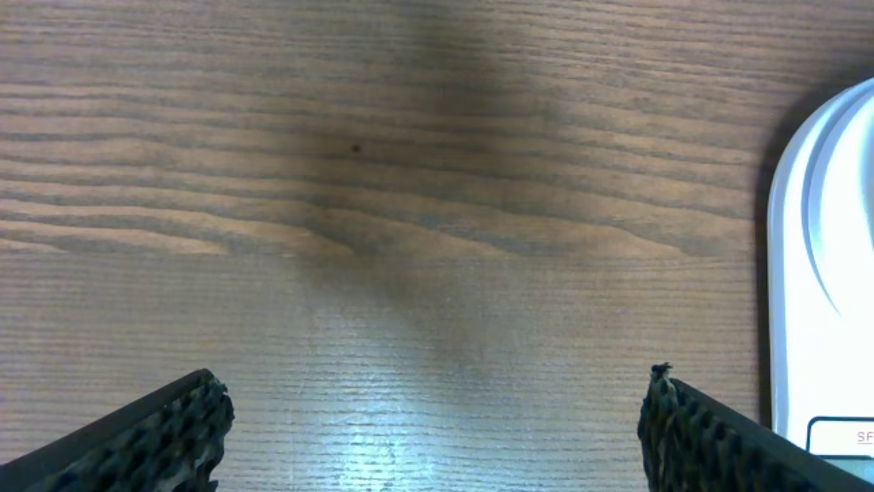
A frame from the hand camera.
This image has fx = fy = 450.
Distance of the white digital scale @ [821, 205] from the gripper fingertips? 201 mm.
